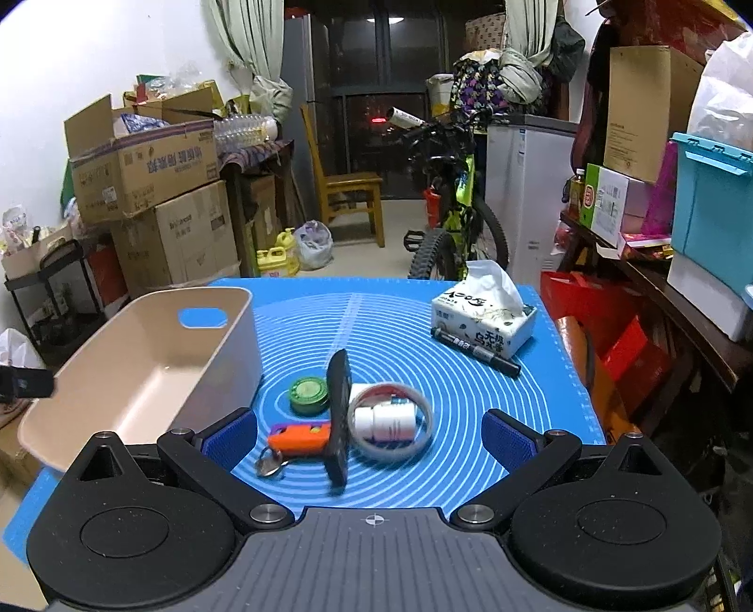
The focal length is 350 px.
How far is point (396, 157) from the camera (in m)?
2.933
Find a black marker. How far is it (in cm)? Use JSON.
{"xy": [476, 351], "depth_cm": 46.3}
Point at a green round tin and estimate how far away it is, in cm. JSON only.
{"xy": [307, 394], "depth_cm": 39.7}
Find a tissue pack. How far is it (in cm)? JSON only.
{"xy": [485, 316], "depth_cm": 45.8}
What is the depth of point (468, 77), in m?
1.620
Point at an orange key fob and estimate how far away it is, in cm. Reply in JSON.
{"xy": [298, 437], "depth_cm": 33.9}
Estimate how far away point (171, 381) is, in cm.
44.5
